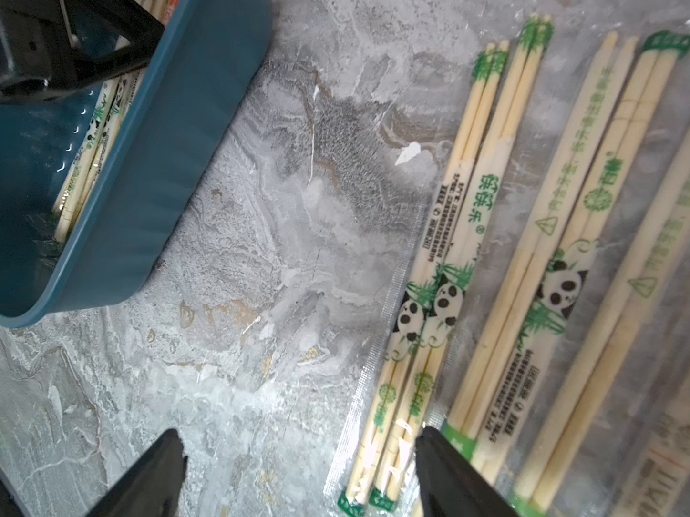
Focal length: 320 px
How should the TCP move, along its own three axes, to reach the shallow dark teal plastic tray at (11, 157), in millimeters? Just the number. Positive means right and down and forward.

-223, -48, 186

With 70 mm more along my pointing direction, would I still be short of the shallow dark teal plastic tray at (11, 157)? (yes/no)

yes

